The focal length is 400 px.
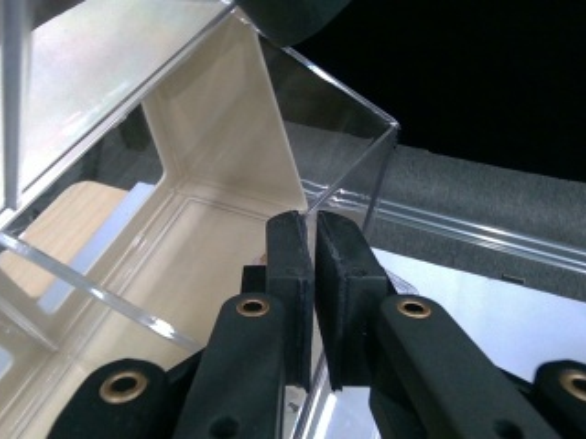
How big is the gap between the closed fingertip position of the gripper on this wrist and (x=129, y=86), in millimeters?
76

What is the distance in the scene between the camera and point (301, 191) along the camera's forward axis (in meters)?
0.237

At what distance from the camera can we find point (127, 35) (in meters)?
0.149

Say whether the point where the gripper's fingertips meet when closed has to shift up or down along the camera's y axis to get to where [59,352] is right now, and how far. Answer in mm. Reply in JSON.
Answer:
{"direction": "down", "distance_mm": 56}

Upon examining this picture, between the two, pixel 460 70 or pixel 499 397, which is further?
pixel 460 70

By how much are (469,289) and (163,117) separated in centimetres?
28.7

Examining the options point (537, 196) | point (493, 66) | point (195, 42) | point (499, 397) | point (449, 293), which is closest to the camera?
point (499, 397)

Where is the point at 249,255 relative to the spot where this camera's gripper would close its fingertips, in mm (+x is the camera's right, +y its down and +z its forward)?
(-28, 13, 111)

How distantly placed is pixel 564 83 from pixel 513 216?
0.422 metres

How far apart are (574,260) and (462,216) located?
0.307 m

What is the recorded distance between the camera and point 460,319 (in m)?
0.336

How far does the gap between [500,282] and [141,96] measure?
13.25 inches

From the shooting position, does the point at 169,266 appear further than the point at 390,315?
Yes

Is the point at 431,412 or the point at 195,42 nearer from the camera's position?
the point at 431,412

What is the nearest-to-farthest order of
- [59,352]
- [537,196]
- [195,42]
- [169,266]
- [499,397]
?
[499,397] < [195,42] < [59,352] < [169,266] < [537,196]

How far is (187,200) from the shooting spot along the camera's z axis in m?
0.251

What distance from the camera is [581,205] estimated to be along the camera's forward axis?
1229mm

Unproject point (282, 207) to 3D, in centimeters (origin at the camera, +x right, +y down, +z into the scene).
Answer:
(-0.7, -0.7, 24.6)

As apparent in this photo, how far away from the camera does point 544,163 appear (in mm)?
1084

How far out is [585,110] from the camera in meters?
0.936

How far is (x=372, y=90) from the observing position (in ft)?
3.584

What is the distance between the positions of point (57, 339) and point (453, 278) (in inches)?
12.15

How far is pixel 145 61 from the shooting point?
13.5 cm

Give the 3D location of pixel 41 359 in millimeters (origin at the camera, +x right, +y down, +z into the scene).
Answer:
(-118, 66, 179)

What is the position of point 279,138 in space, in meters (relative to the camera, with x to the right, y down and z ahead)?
(-0.008, -0.044, 0.214)

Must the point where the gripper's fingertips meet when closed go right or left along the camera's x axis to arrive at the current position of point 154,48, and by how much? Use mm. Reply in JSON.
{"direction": "left", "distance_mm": 54}

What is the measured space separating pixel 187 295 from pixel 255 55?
0.125 m
